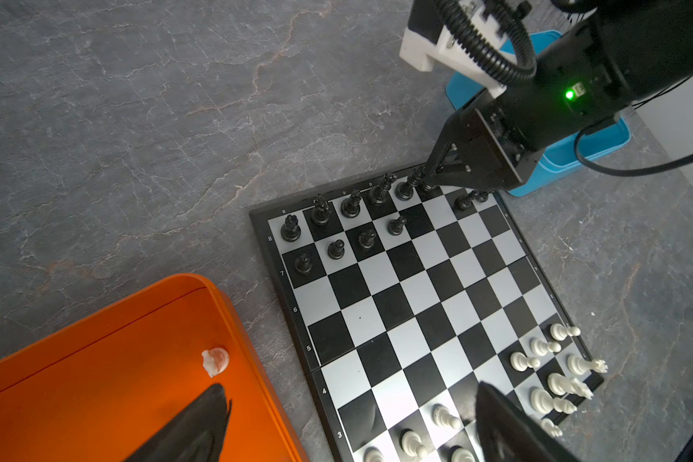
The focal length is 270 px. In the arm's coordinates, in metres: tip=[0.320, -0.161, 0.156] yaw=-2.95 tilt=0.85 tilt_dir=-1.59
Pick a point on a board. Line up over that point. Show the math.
Board: pixel (409, 317)
Spot straight below the gripper: (311, 371)
Gap right in the image ≈ 0.088 m
Gap up in the image ≈ 0.041 m
Image right, in the arm's axes = (cos(yaw), sin(yaw)) = (cos(-2.95), sin(-2.95)) = (-0.982, -0.190)
Image up, in the arm's axes = (-sin(yaw), cos(yaw)) = (0.190, -0.982)
Move = gap right × image right + gap up × image up = 0.088 × (-0.982, -0.190) + 0.041 × (0.190, -0.982) = (-0.079, -0.057) m
New position = tip + move = (0.320, -0.161) + (-0.079, -0.057) = (0.241, -0.218) m
Distance to move = √((-0.079)² + (-0.057)²) = 0.097 m
Already lined up (within 0.02 m)? 0.097 ≥ 0.02, so no
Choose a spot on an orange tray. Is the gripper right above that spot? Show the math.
Orange tray: pixel (77, 399)
Spot straight below the gripper: (311, 371)
Gap right in the image ≈ -0.163 m
Gap up in the image ≈ -0.014 m
Image right, in the arm's axes = (cos(yaw), sin(yaw)) = (cos(-2.95), sin(-2.95)) = (-0.982, -0.190)
Image up, in the arm's axes = (-sin(yaw), cos(yaw)) = (0.190, -0.982)
Move = gap right × image right + gap up × image up = -0.163 × (-0.982, -0.190) + (-0.014) × (0.190, -0.982) = (0.157, 0.045) m
New position = tip + move = (0.320, -0.161) + (0.157, 0.045) = (0.477, -0.116) m
Distance to move = √(0.157² + 0.045²) = 0.163 m
Lined up (within 0.02 m)? 0.163 ≥ 0.02, so no
